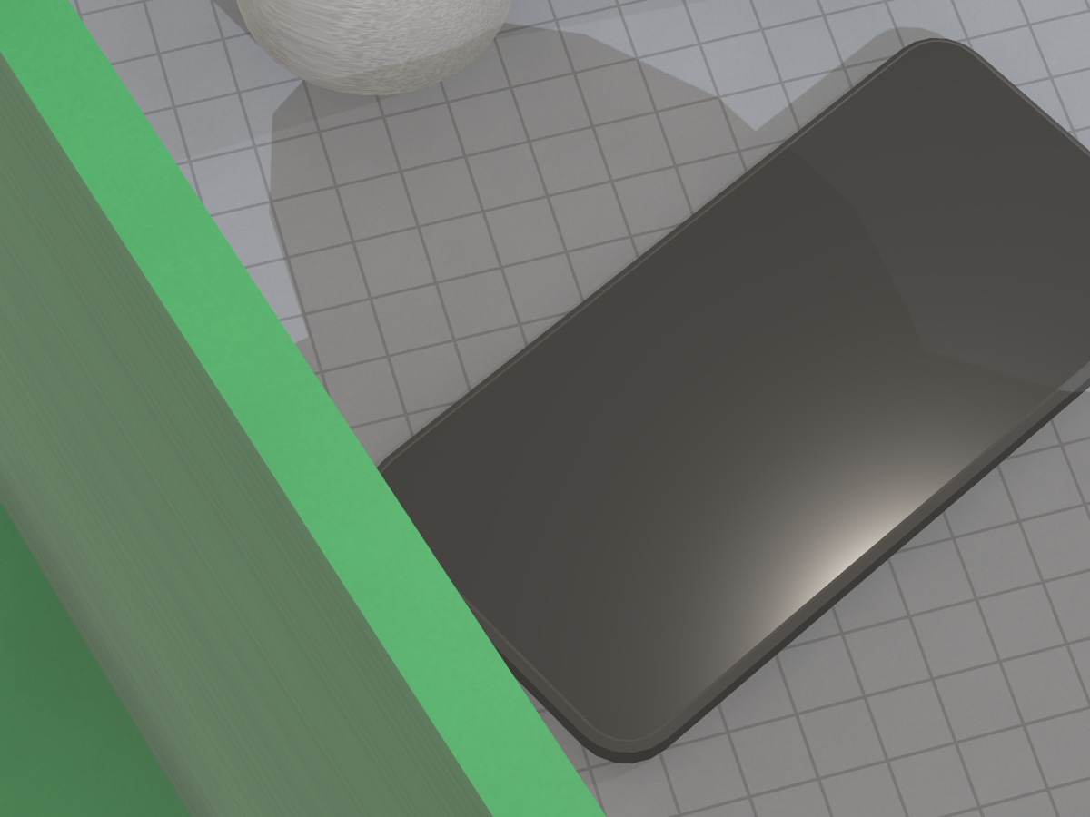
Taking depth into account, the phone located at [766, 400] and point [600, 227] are 2 inches apart.
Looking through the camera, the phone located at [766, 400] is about 28 inches away.
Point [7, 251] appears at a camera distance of 22 inches.
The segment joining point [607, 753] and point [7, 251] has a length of 7 inches.
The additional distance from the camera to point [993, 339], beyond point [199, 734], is 4 inches.
